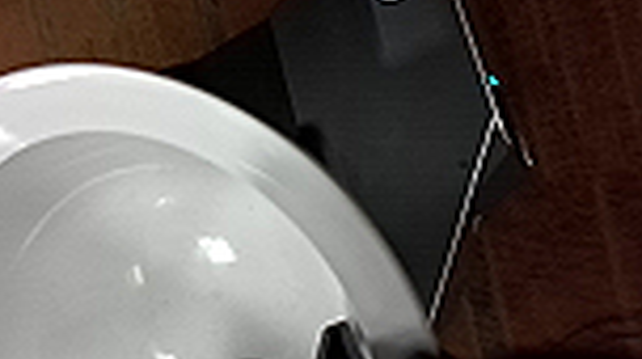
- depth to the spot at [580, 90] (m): 0.61
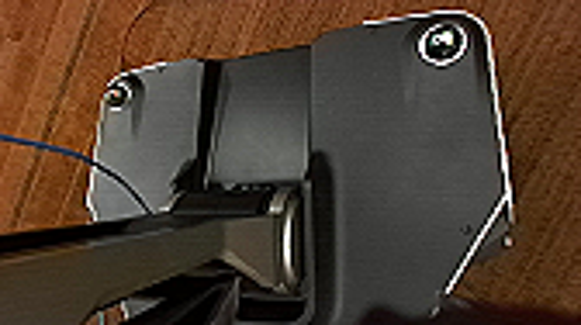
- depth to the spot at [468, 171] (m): 0.38
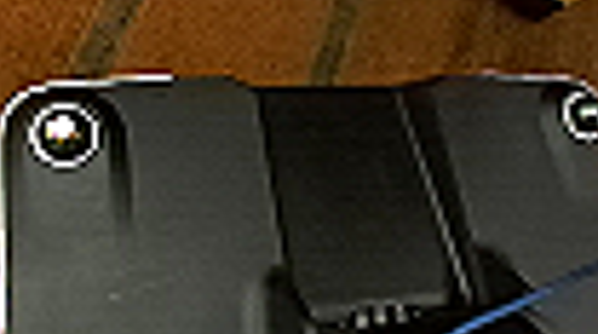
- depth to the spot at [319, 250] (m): 0.48
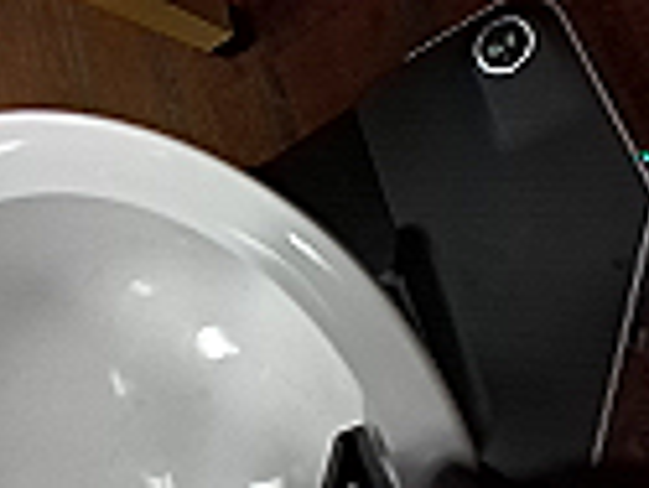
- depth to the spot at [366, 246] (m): 0.55
